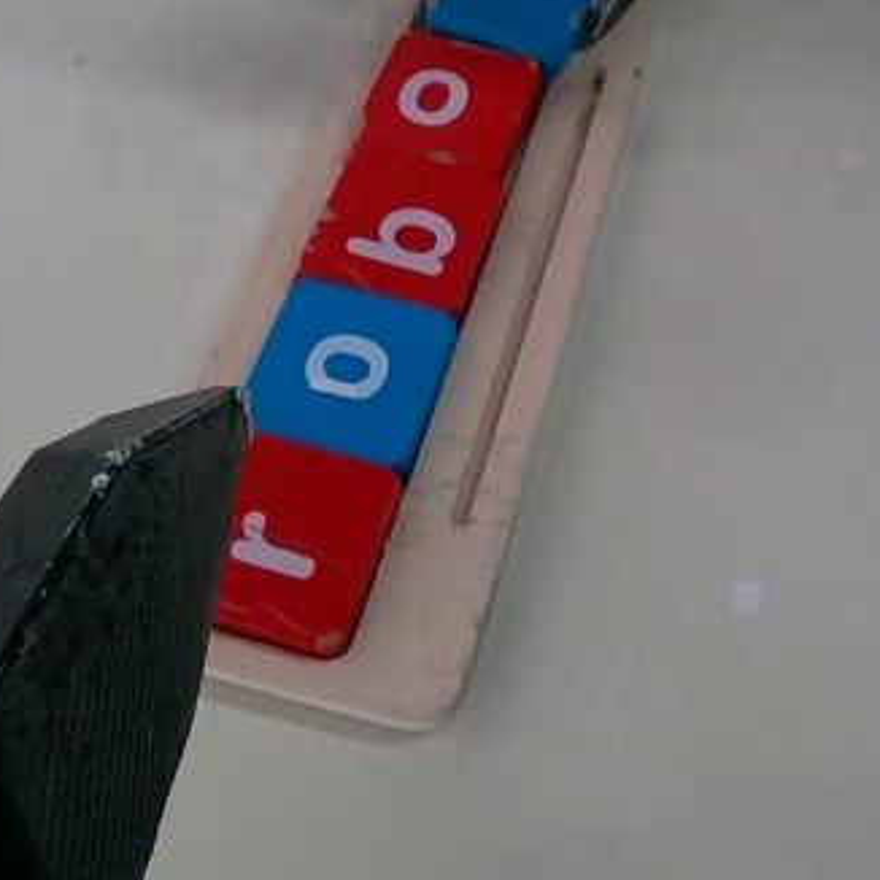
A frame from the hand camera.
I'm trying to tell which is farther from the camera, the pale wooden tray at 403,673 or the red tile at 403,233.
the red tile
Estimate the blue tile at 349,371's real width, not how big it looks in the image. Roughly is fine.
3 centimeters
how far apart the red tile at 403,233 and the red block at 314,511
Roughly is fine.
6 centimeters
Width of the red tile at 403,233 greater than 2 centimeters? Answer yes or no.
yes
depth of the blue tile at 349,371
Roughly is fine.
18 centimeters
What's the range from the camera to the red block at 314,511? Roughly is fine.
17 centimeters
